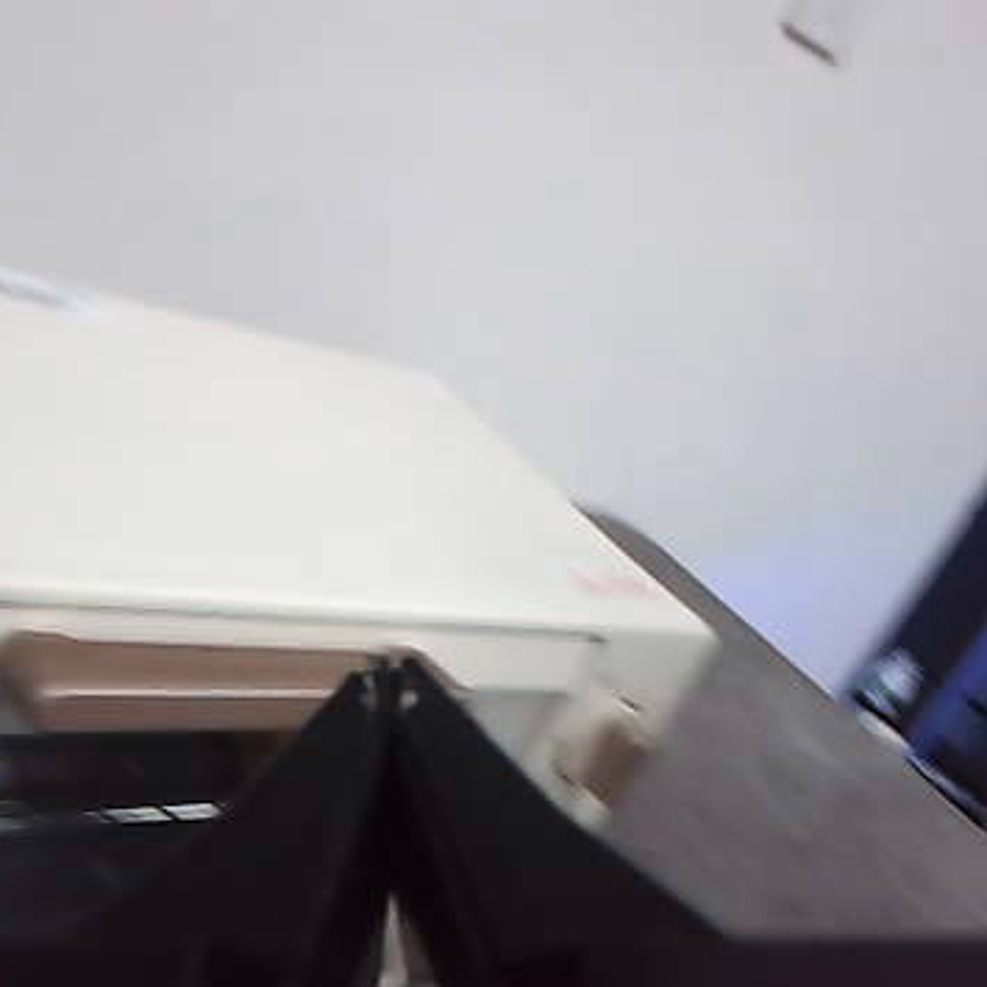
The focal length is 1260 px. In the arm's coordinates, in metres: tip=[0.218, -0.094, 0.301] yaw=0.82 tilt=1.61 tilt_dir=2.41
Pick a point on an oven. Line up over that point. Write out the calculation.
Oven: pixel (37, 449)
Spot straight below the gripper: below the image
Gap right in the image ≈ -0.072 m
Gap up in the image ≈ 0.220 m
Image right, in the arm's axes = (cos(yaw), sin(yaw)) = (cos(0.82), sin(0.82)) = (0.682, 0.731)
Image up, in the arm's axes = (-sin(yaw), cos(yaw)) = (-0.731, 0.682)
Move = gap right × image right + gap up × image up = -0.072 × (0.682, 0.731) + 0.220 × (-0.731, 0.682) = (-0.210, 0.097) m
Target = tip + move = (0.218, -0.094) + (-0.210, 0.097) = (0.008, 0.003) m
Distance to move = √((-0.210)² + 0.097²) = 0.231 m
Lined up to begin with (within 0.02 m)? 0.231 ≥ 0.02, so no
